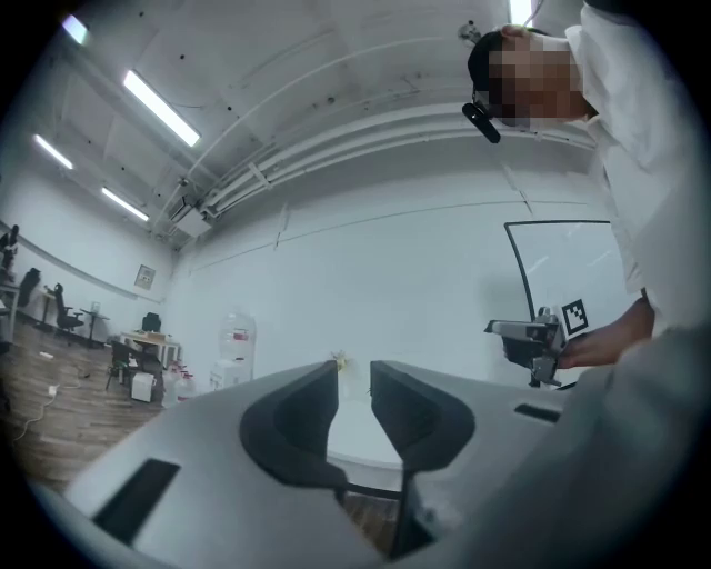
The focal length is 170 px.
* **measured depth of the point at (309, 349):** 1.2 m
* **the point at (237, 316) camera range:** 1.4 m
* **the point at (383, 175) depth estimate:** 1.7 m
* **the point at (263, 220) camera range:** 2.2 m
